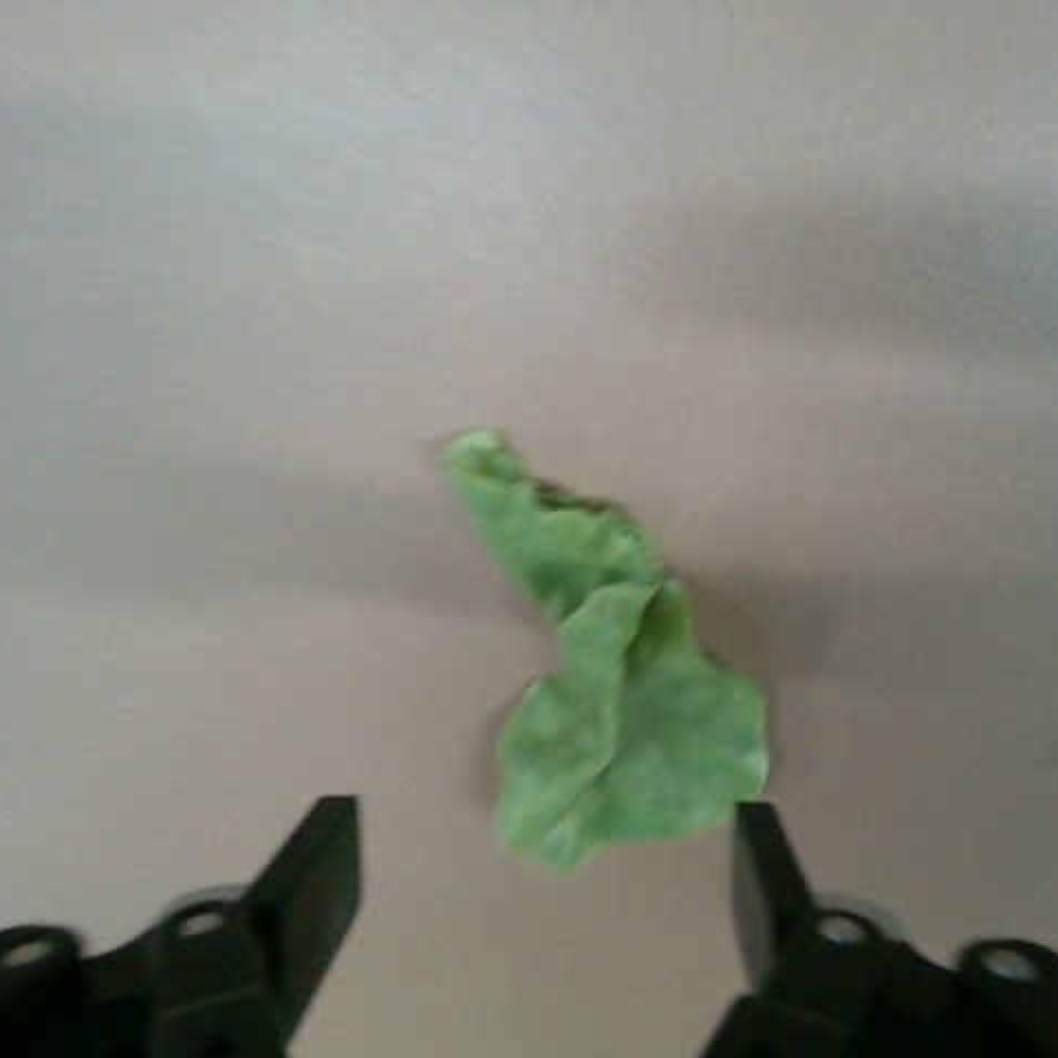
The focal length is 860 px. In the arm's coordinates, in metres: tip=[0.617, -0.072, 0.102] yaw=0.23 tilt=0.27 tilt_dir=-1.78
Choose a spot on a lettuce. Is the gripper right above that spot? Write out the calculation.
Lettuce: pixel (627, 695)
Where the gripper would land: (595, 668)
Error right in the image: about 0.008 m
Error up in the image: about -0.015 m
Image right, in the arm's axes = (cos(yaw), sin(yaw)) = (cos(0.23), sin(0.23)) = (0.974, 0.228)
Image up, in the arm's axes = (-sin(yaw), cos(yaw)) = (-0.228, 0.974)
Move = error right * image right + error up * image up = 0.008 * (0.974, 0.228) + (-0.015) * (-0.228, 0.974) = (0.011, -0.013) m
Target = tip + move = (0.617, -0.072) + (0.011, -0.013) = (0.628, -0.085) m
Length of the move = sqrt(0.011^2 + (-0.013)^2) = 0.017 m
Lined up (within 0.02 m)? 0.017 < 0.02, so yes
